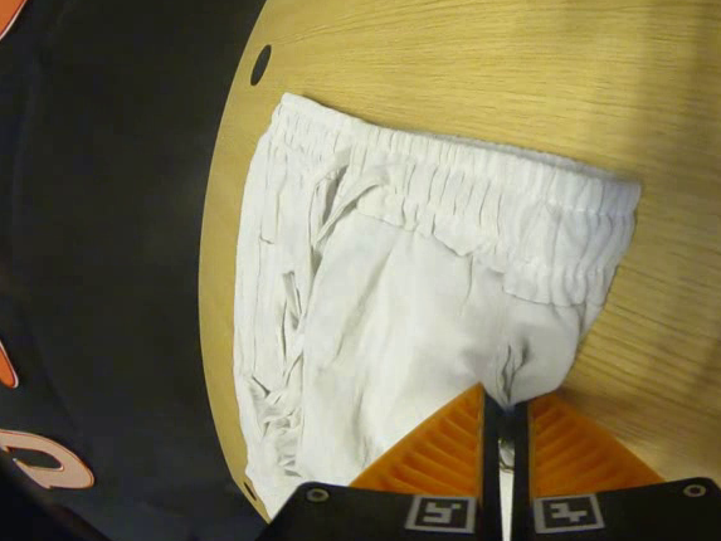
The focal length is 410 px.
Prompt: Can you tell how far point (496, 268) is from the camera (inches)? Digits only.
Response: 5.5

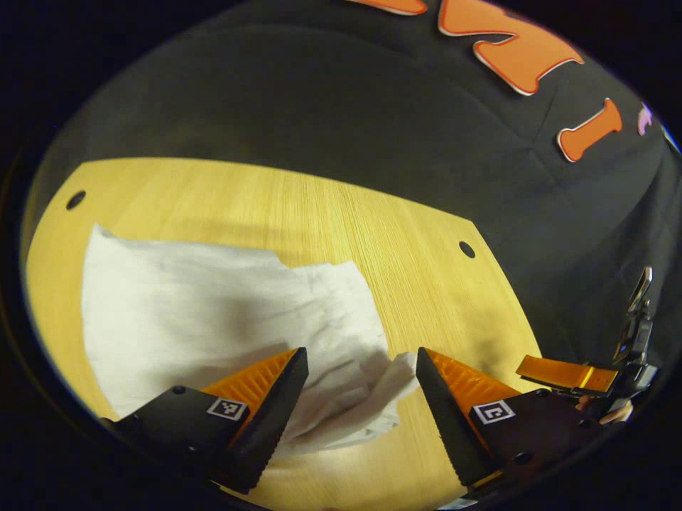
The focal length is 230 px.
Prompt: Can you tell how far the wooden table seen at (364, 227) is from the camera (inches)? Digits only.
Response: 12.7

